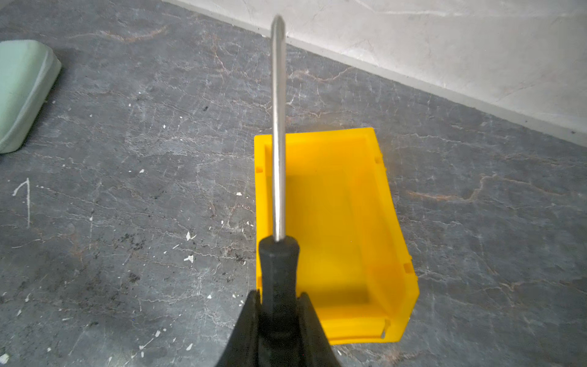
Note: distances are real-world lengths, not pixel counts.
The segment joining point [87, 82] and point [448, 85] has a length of 0.589 m.
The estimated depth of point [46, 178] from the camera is 0.278 m.
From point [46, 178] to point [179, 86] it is 0.214 m.
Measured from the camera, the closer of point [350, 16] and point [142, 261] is point [142, 261].
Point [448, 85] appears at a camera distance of 0.331 m.
